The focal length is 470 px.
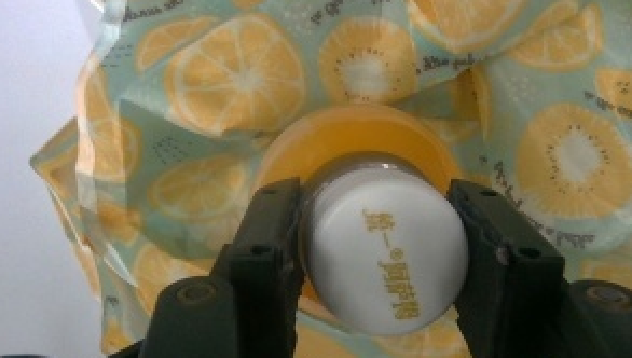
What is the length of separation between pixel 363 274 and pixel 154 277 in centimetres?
13.9

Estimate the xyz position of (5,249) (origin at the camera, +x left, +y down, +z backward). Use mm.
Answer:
(162, 37, -247)

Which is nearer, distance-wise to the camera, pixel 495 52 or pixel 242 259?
pixel 242 259

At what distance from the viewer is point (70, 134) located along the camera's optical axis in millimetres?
196

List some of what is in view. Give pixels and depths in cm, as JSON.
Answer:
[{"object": "cloth bag", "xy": [561, 143], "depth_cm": 18.3}, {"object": "white cap", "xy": [387, 268], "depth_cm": 8.7}]

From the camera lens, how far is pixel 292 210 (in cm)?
9.4

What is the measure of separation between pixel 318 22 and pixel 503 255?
12.1 cm

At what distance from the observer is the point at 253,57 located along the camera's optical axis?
6.19 inches

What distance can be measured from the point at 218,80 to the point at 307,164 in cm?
5.1

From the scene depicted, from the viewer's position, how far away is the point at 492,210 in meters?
0.090

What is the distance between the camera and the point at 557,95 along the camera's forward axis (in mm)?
189

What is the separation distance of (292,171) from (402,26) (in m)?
0.087

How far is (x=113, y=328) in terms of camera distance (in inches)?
8.43

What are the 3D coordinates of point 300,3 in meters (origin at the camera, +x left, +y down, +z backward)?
(0.005, -0.061, -0.166)

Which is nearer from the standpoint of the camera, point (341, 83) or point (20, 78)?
point (341, 83)

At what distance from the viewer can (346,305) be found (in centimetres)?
8.8

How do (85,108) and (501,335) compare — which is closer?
(501,335)

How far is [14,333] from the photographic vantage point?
251 mm
